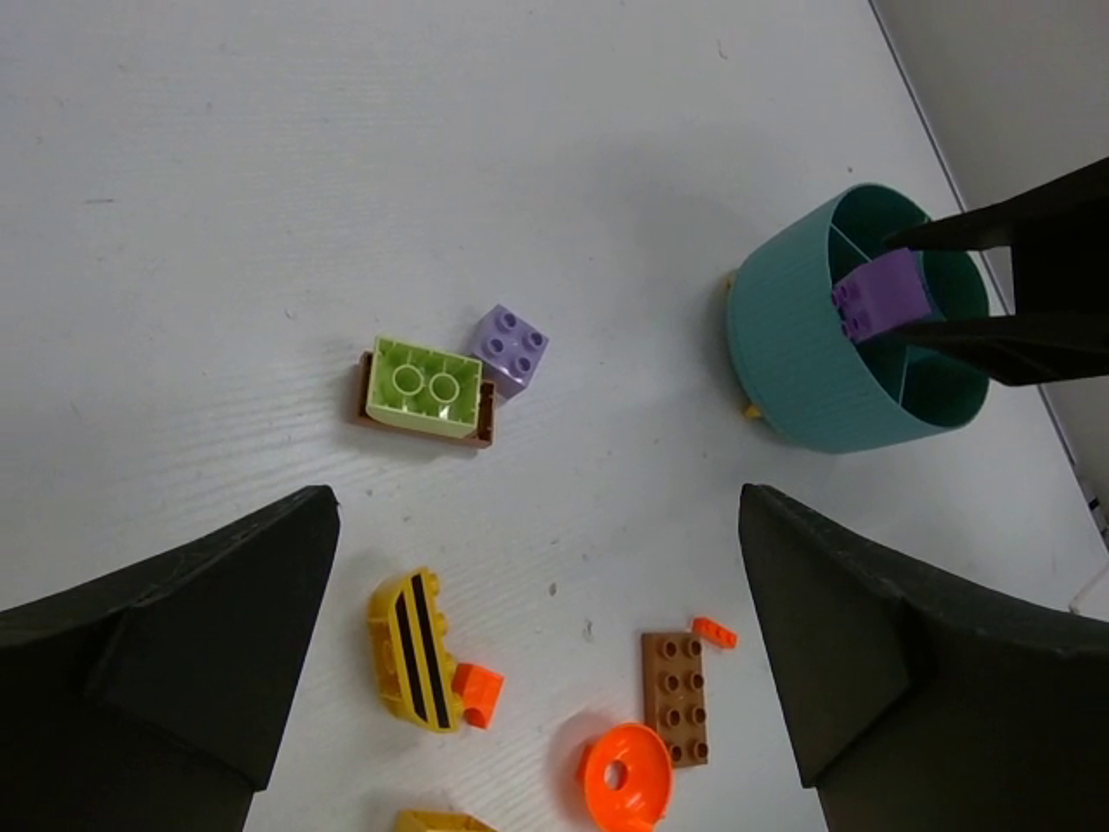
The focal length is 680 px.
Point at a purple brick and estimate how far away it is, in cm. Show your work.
Location: (881, 290)
Edges: (870, 262), (894, 327)
Size in the image = sqrt((894 - 870)^2 + (327 - 262)^2) = 69 px
Physical size: about 3.2 cm
Distance = focal length * physical size / size in the image = 680 * 3.2 / 69 = 31.5 cm
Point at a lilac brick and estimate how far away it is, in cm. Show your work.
Location: (513, 349)
Edges: (476, 331), (534, 372)
Size in the image = sqrt((534 - 476)^2 + (372 - 331)^2) = 71 px
Physical size: about 3.4 cm
Distance = focal length * physical size / size in the image = 680 * 3.4 / 71 = 32.6 cm
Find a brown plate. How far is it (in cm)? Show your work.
Location: (676, 692)
Edges: (670, 632), (678, 768)
Size in the image = sqrt((678 - 670)^2 + (768 - 632)^2) = 136 px
Physical size: about 6.3 cm
Distance = focal length * physical size / size in the image = 680 * 6.3 / 136 = 31.5 cm
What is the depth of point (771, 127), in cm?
52.2
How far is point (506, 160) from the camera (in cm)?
37.9
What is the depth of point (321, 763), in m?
0.26
